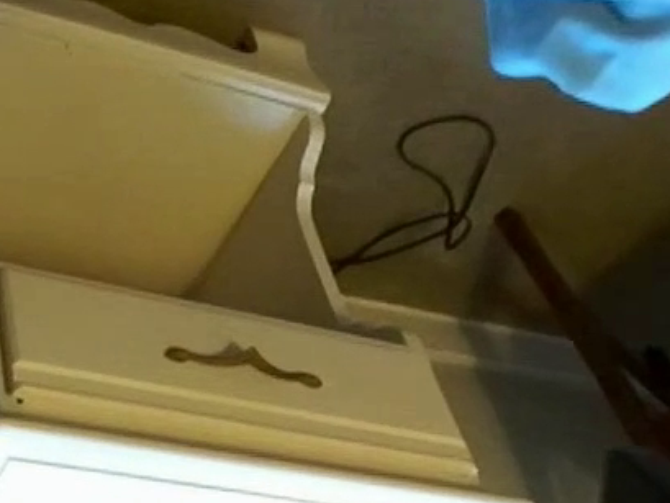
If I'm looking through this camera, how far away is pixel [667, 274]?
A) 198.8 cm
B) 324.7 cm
A
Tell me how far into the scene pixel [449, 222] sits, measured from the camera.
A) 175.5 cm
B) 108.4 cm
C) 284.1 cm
A
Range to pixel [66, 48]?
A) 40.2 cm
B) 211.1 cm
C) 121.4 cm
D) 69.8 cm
C
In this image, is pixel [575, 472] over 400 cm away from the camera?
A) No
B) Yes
A
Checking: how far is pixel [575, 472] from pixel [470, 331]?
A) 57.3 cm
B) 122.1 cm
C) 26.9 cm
C
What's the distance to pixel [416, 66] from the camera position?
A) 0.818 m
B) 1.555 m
B
